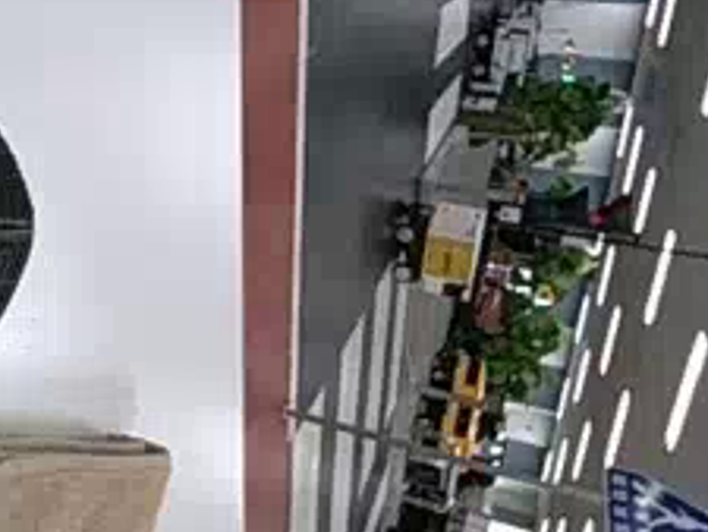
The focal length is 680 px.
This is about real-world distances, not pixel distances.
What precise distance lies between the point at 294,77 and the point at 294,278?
1028 millimetres

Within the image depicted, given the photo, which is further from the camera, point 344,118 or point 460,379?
point 460,379

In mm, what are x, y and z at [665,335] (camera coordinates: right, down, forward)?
(3385, 748, 8093)

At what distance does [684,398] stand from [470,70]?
4569mm

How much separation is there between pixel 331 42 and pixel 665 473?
223.48 inches

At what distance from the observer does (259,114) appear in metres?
2.674

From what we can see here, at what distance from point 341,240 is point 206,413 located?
3.735 metres

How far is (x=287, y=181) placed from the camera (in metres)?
3.133

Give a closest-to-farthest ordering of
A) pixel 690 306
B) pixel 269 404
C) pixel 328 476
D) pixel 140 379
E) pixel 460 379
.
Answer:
pixel 140 379, pixel 269 404, pixel 328 476, pixel 690 306, pixel 460 379

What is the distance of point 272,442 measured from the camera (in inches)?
141.63

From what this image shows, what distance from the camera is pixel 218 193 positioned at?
43.9 centimetres

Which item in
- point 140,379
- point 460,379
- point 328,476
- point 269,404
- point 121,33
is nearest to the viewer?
point 121,33

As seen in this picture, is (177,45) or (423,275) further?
(423,275)

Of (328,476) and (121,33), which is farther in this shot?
(328,476)

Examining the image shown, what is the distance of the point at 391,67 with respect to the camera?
15.479ft

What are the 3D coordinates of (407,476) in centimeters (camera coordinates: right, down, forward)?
(62.0, 260.4, 876.6)

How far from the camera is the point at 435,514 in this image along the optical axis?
369.62 inches

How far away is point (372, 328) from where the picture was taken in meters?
5.599

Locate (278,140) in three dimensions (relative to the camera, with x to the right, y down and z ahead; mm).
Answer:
(-333, -547, 2922)

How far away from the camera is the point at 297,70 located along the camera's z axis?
298.8 cm

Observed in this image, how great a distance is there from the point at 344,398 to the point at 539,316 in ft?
23.103

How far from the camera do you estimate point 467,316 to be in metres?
11.283

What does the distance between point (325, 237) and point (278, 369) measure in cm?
80.7
